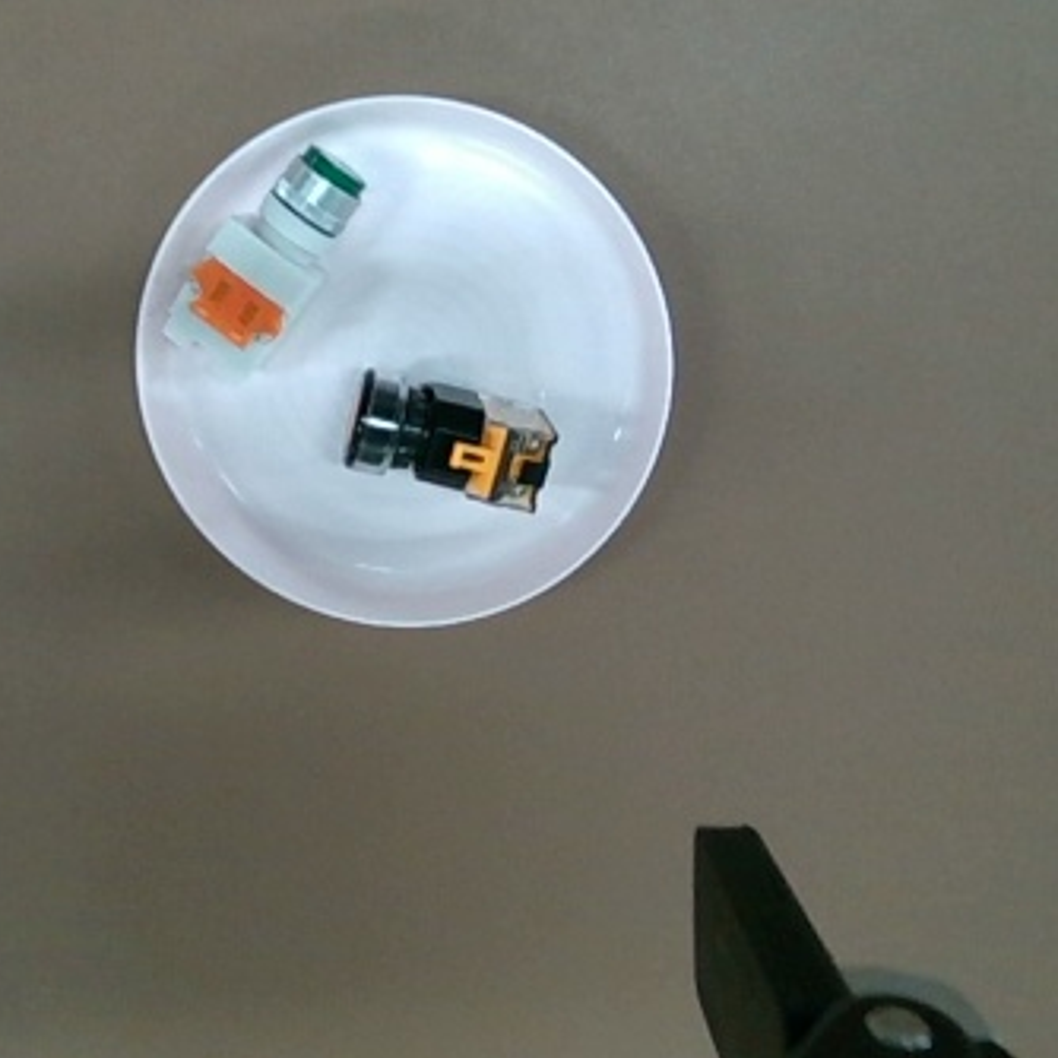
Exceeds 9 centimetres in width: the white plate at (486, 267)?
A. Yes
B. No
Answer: A. Yes
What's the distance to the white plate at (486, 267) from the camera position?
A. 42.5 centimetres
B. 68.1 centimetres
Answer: A. 42.5 centimetres
